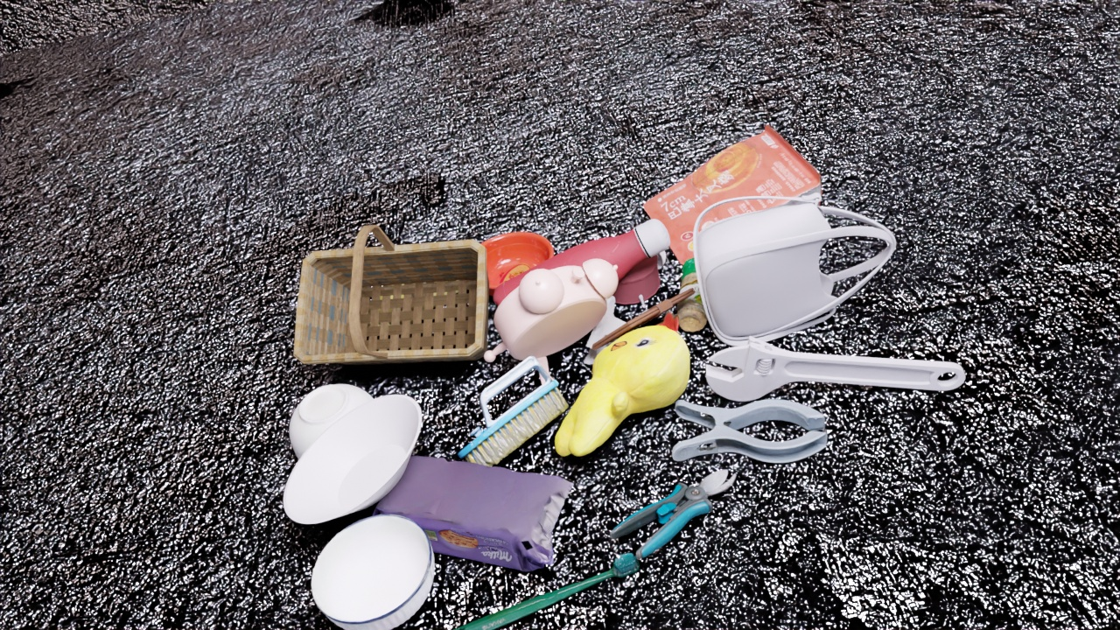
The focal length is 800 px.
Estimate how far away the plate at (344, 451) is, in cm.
86.4
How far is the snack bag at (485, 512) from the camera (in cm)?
83.7
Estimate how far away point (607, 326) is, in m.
0.999
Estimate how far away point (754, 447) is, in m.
0.867
